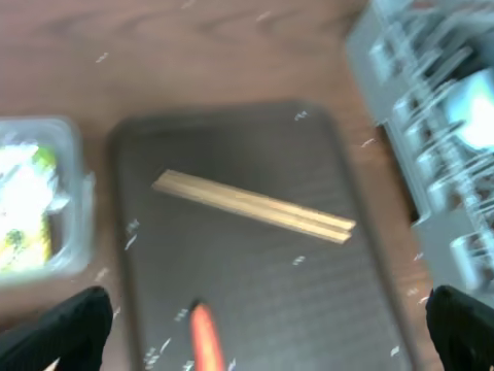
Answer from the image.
**In the horizontal range covered by the yellow-green wrapper and the carrot, is the yellow-green wrapper at the left or right end?**
Left.

**Ignoring the half of the frame that the yellow-green wrapper is in, which half remains to look at, left or right?**
Right.

**If the image is revealed gradually from the bottom up, which of the yellow-green wrapper or the carrot appears last?**
The yellow-green wrapper.

